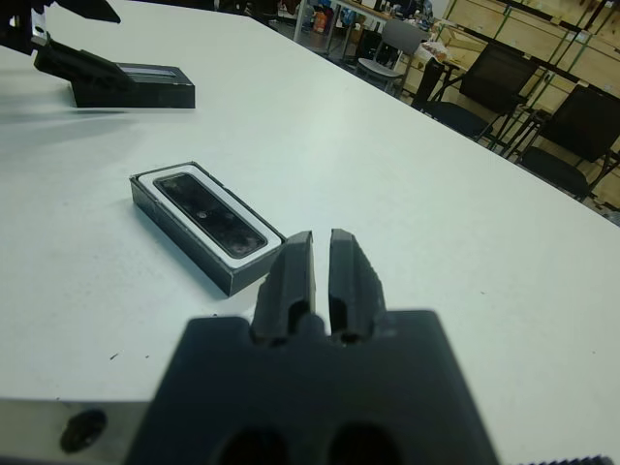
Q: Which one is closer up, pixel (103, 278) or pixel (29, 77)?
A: pixel (103, 278)
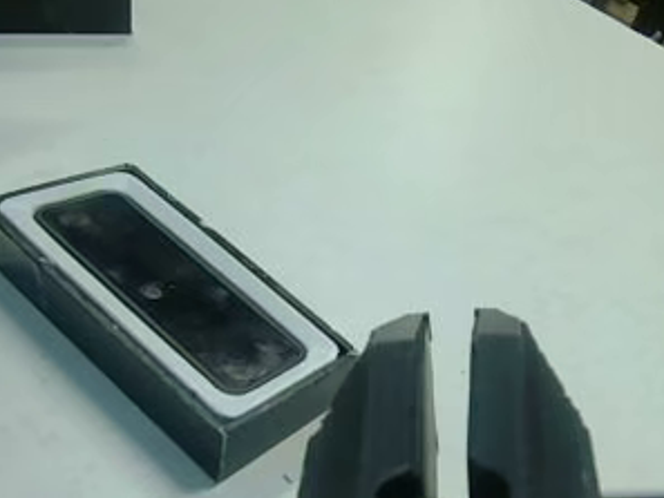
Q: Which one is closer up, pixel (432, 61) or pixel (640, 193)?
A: pixel (640, 193)
